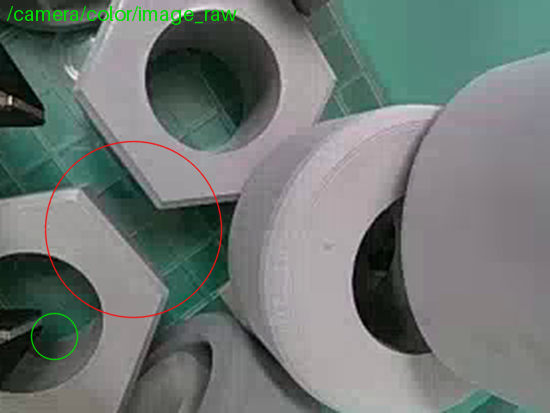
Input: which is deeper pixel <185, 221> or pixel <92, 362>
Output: pixel <185, 221>
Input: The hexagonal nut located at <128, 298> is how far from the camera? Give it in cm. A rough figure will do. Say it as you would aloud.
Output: nineteen centimetres
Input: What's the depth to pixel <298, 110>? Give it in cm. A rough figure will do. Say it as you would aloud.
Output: twenty-one centimetres
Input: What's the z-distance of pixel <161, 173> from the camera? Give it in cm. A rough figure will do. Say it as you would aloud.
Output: nineteen centimetres
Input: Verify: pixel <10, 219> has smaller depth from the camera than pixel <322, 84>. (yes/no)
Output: yes
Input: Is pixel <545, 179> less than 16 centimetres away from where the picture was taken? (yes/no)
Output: yes
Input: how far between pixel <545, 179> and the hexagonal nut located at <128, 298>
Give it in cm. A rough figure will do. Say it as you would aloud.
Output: sixteen centimetres
